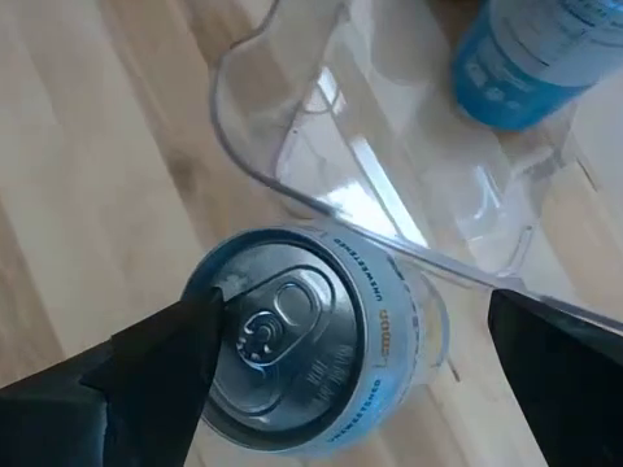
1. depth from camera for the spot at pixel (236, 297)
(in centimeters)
10.9 centimeters
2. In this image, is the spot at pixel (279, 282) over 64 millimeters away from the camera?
yes
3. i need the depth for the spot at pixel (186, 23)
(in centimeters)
24.1 centimeters
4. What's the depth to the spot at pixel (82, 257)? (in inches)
8.8 inches
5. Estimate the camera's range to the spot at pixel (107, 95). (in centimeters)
23.5 centimeters
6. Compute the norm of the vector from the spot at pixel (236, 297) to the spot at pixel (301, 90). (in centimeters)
16.3 centimeters
